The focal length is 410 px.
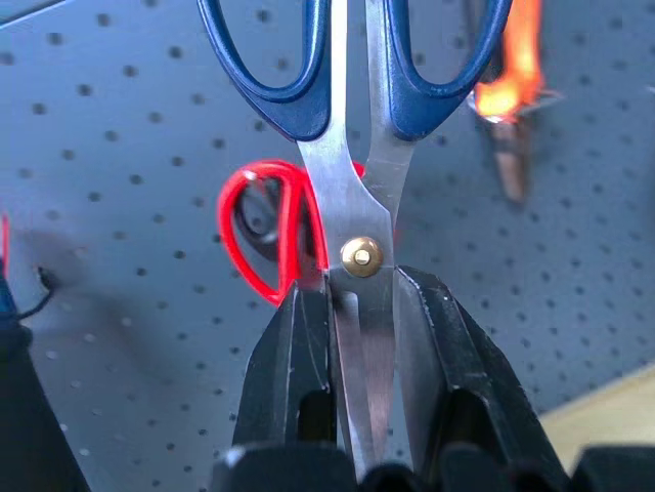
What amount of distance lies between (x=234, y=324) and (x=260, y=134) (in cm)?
11.9

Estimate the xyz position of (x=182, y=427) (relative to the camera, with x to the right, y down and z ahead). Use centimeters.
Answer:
(-10.1, 12.6, 28.0)

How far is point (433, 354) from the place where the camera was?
0.234ft

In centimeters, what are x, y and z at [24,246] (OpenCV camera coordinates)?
(-17.1, -0.1, 22.4)

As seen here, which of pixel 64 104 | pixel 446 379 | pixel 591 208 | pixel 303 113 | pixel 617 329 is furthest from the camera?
pixel 617 329

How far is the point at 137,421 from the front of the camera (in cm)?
27.3

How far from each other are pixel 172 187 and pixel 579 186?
25.4cm

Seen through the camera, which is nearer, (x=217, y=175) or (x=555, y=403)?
(x=217, y=175)

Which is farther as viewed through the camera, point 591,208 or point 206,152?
point 591,208

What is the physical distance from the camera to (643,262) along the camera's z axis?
0.950 ft

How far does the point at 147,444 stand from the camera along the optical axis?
28.1cm

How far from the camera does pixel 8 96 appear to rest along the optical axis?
0.202 metres

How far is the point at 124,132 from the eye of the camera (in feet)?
0.700

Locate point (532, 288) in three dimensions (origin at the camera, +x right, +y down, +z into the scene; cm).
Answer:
(14.5, 2.9, 28.3)

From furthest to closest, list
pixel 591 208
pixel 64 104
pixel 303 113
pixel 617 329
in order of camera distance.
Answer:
pixel 617 329, pixel 591 208, pixel 64 104, pixel 303 113

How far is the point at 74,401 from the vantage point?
260 millimetres

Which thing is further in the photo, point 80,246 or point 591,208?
point 591,208

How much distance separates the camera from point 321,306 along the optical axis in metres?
0.081

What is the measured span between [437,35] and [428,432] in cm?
21.2

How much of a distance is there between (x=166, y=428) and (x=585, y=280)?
31.5 centimetres

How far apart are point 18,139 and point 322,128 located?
0.200 meters

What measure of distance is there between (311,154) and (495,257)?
212 mm

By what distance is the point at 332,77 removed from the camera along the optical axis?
0.288 feet
